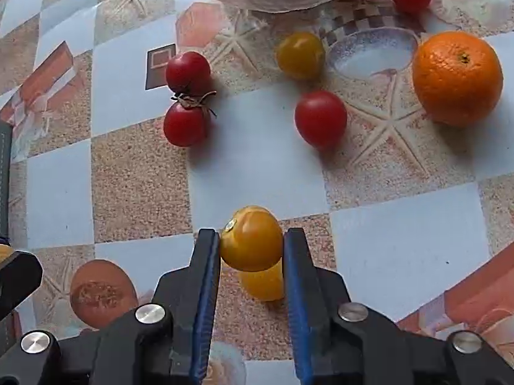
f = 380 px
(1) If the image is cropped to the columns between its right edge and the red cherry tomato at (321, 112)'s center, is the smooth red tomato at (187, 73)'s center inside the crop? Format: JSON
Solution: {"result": "no"}
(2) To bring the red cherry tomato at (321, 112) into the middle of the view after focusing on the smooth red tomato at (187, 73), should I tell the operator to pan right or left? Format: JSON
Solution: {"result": "right"}
